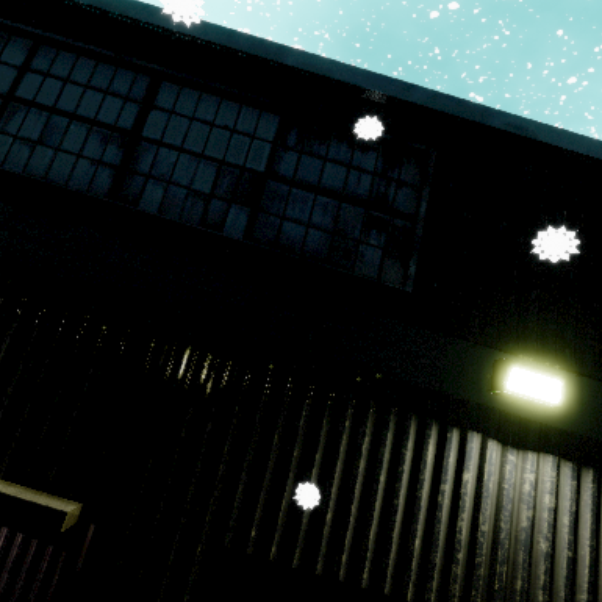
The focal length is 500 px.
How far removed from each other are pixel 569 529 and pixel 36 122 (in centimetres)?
544

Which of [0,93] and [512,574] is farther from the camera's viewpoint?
[0,93]

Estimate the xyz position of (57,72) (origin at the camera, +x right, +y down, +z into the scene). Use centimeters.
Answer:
(-229, -213, 435)

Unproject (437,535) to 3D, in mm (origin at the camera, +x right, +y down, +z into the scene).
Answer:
(942, 1695, 3825)

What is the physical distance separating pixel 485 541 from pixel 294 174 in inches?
130

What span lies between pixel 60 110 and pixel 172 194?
4.33ft

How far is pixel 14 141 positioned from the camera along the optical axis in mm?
4063

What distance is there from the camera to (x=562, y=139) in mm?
5042

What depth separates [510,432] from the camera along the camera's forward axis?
4202 millimetres

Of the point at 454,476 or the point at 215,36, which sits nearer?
the point at 454,476

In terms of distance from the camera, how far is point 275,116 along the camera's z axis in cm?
476

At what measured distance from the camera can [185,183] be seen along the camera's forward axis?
4.33m

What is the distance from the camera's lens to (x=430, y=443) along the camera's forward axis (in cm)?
402

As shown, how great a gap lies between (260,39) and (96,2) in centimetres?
155

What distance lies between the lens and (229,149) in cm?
453

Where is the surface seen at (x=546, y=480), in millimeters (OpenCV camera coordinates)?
(1816, 1367, 4154)

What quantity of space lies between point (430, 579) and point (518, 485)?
0.99m

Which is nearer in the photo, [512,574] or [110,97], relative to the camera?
[512,574]

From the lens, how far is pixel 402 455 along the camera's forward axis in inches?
155

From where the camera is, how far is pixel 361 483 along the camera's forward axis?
3.80 meters

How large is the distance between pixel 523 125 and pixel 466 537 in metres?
3.61
